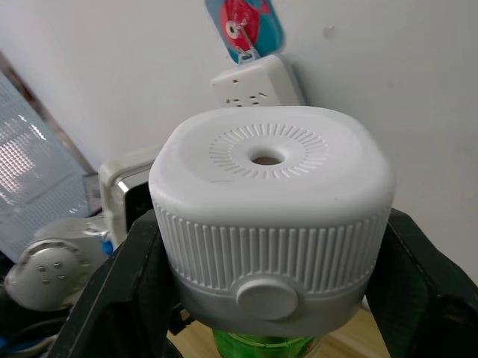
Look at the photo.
### What would you say the width of the white mosquito repellent heater at [272, 197] is (mm)? Leave out the unit.
50

### I'm wondering how far the white mosquito repellent heater at [272, 197] is from the green liquid bottle at [233, 346]. Report lengths in mm. Leave out the unit.
52

### Find the distance between the white mosquito repellent heater at [272, 197] and the camera. Report lengths in mm. Leave out the unit.
57

### For this image, determine the depth of the green liquid bottle at [233, 346]. Report lengths in mm. Leave out the unit.
83

